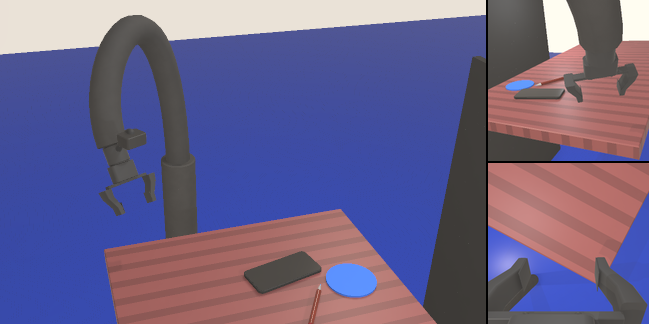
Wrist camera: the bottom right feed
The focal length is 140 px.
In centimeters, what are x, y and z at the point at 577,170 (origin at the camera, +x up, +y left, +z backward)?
(12.9, -1.6, -25.2)

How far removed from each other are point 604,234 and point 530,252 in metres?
0.981

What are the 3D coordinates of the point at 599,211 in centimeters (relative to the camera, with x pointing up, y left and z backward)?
(5.7, -5.6, -24.8)

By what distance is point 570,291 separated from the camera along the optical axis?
3.714 feet

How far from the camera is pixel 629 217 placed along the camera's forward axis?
0.809ft

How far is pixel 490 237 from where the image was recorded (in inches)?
45.85

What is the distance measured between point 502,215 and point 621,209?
8.15 inches

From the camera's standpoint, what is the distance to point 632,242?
1145mm

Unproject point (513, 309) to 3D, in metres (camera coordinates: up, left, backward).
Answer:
(-0.513, 0.427, -1.132)

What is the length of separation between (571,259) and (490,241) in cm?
111.1

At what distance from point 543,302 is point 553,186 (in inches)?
41.67

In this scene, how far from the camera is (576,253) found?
0.245 m

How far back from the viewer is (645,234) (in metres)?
1.147

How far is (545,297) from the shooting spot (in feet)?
3.716

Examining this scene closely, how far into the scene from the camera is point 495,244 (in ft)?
3.808

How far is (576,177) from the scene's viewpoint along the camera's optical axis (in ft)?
0.826
